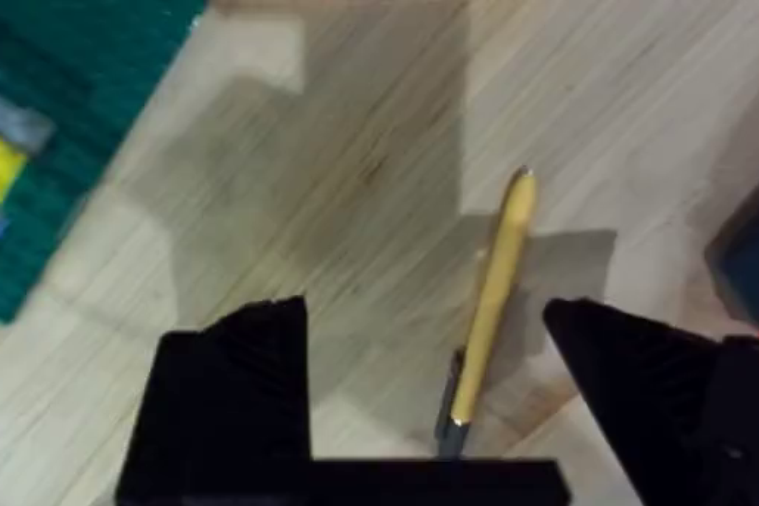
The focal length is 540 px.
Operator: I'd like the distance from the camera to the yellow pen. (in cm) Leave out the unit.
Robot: 23
